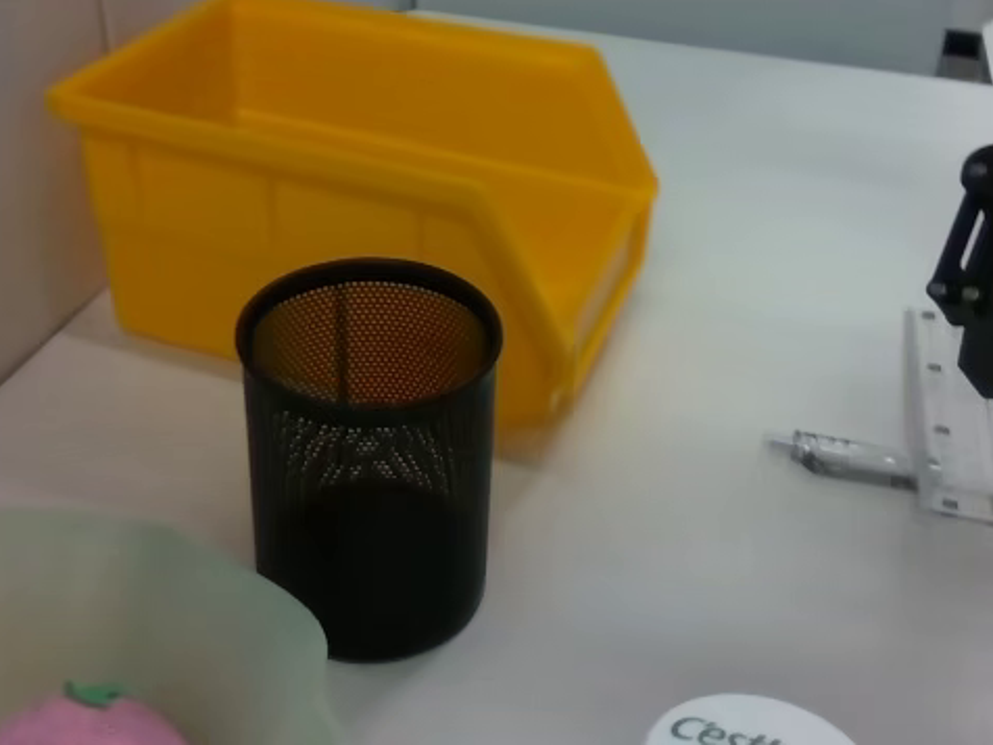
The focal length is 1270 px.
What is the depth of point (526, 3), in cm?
94.6
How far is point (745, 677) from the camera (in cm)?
41.1
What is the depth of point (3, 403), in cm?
52.5
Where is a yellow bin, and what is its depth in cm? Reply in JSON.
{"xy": [391, 124], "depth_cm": 59.4}
